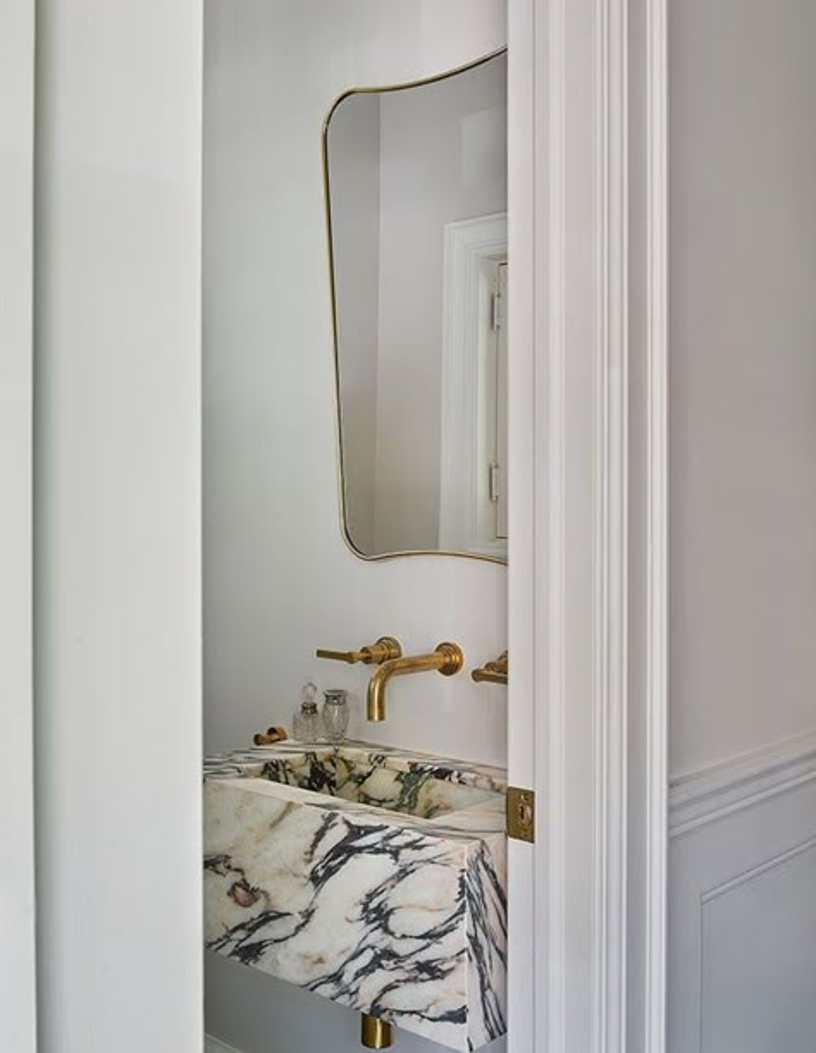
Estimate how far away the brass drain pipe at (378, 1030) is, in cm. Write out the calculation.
Edge pixels: (376, 1017), (376, 1049)
True size ≈ 5.1 cm
Size in pixels = 1049 − 1017 = 32 px
Focal length ≈ 990 px
Depth = focal length × true size / size in pixels = 990 × 5.1 / 32 = 157.8 cm
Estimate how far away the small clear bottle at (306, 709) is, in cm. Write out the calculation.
Edge pixels: (307, 682), (307, 743)
True size ≈ 11.8 cm
Size in pixels = 743 − 682 = 61 px
Depth = focal length × true size / size in pixels = 990 × 11.8 / 61 = 191.5 cm
